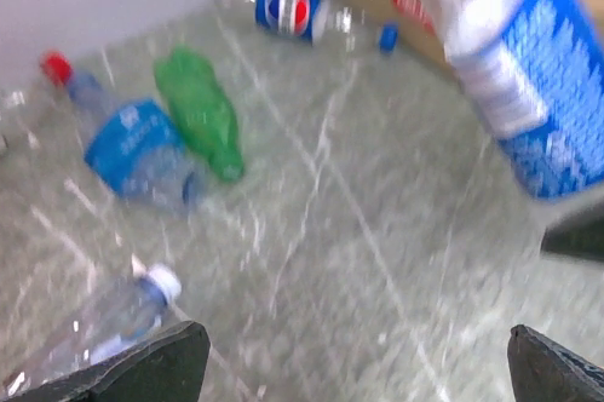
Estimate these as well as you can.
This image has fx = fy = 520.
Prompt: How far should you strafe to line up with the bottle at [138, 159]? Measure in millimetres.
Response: left: 218

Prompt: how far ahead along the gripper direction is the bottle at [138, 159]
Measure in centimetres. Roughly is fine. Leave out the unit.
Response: 30

